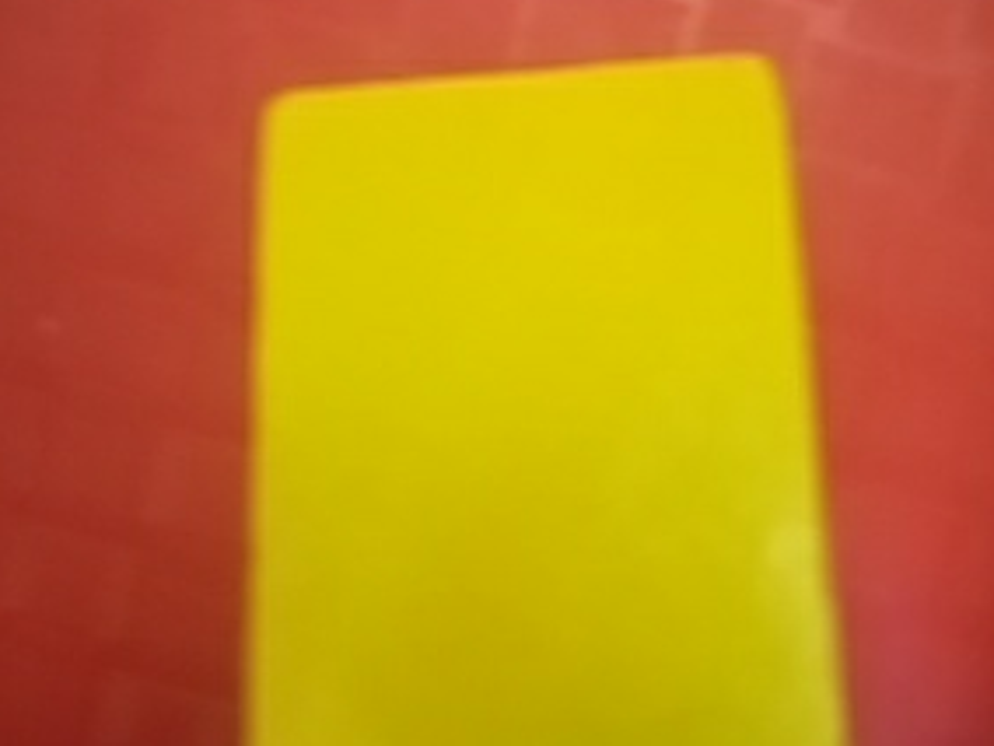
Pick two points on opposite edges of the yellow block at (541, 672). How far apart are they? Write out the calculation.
Real size: about 3.5 cm
Endpoints: (246, 672), (841, 672)
Size in pixels = 841 - 246 = 595 px
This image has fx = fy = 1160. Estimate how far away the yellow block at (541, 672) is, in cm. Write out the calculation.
Distance = focal length * real size / size in pixels = 1160 * 3.5 / 595 = 6.8 cm
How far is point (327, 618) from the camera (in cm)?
6.9
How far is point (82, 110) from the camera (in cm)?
7.7
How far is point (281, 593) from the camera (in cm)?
6.9
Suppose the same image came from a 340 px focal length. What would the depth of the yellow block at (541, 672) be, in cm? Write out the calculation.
Distance = focal length * real size / size in pixels = 340 * 3.5 / 595 = 2.0 cm
